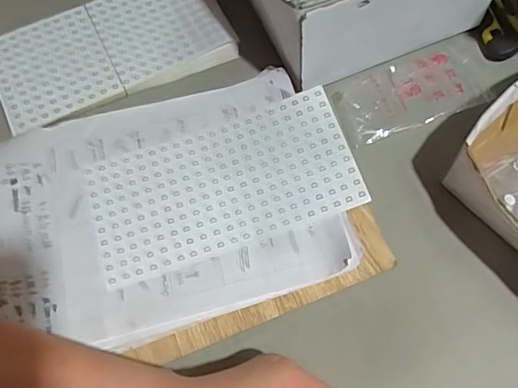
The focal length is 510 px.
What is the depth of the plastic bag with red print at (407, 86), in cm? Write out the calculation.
Edge pixels: (336, 111), (481, 56)
True size ≈ 15.2 cm
Size in pixels = √((481 - 336)² + (111 - 56)²) = 155 px
Depth = focal length · true size / size in pixels = 510 · 15.2 / 155 = 50.0 cm
